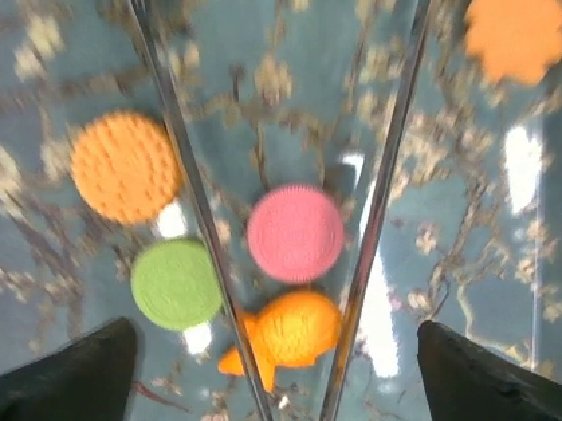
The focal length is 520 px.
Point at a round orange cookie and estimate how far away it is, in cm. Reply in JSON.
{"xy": [128, 177], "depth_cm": 22.8}
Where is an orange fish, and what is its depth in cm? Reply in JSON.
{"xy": [298, 327], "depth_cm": 23.7}
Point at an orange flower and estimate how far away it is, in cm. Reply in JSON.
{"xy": [518, 14], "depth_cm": 21.1}
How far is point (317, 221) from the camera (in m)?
0.238
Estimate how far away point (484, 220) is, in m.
0.244
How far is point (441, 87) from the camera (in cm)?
23.0
